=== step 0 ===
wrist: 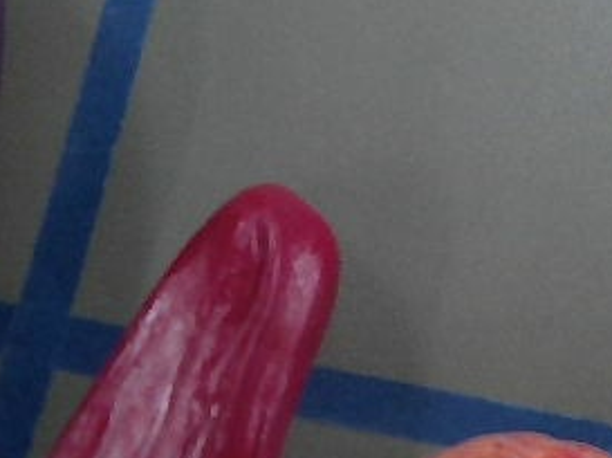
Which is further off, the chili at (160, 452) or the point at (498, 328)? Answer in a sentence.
Of the chili at (160, 452) and the point at (498, 328), the one with the larger depth is the point at (498, 328).
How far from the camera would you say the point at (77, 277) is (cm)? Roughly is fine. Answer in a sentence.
The estimated depth of the point at (77, 277) from the camera is 21 cm.
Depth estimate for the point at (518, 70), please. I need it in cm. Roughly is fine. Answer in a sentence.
The point at (518, 70) lies at roughly 21 cm from the camera.
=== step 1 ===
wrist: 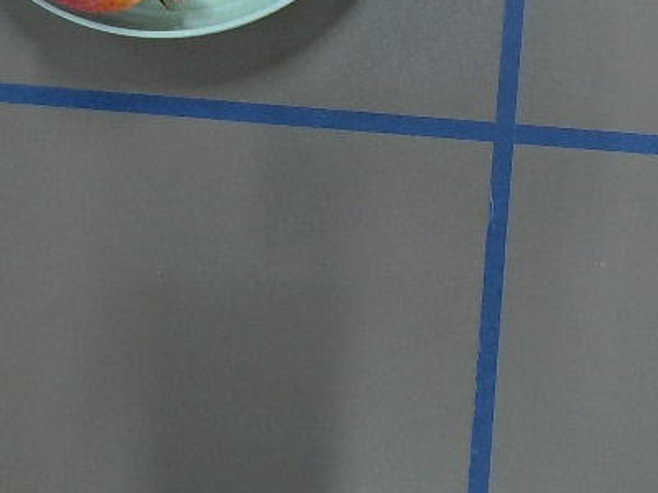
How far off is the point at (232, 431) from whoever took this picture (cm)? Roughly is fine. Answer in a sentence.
As far as I can tell, the point at (232, 431) is 39 cm from the camera.
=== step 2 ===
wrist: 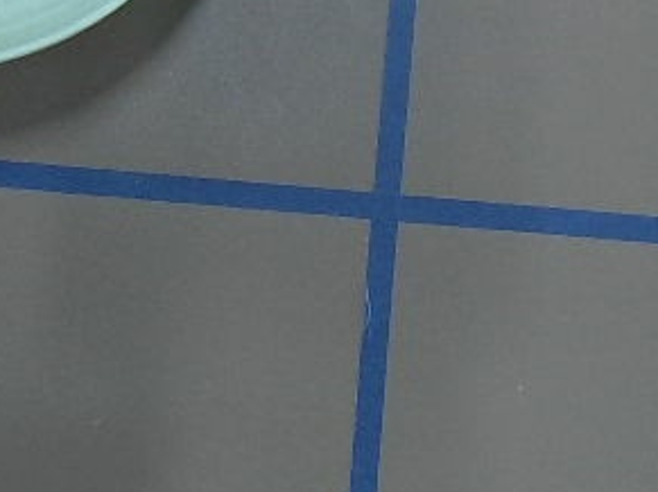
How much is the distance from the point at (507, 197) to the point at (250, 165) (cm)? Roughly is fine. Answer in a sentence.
The estimated distance from the point at (250, 165) to the point at (507, 197) is 10 cm.
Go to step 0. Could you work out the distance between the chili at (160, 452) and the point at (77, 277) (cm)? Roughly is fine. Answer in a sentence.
The distance from the chili at (160, 452) to the point at (77, 277) is 5 cm.
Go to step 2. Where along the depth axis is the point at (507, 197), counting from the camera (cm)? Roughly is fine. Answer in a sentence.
In camera coordinates, the point at (507, 197) has a depth of 40 cm.
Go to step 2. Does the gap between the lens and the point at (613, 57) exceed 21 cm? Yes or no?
yes
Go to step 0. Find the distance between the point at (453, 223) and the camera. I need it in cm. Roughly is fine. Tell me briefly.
The scene depth at the point at (453, 223) is 20 cm.
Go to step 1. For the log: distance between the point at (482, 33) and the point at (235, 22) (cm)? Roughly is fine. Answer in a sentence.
Taking depth into account, the point at (482, 33) and the point at (235, 22) are 13 cm apart.
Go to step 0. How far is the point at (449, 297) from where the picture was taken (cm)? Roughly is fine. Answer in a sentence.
As far as I can tell, the point at (449, 297) is 20 cm from the camera.
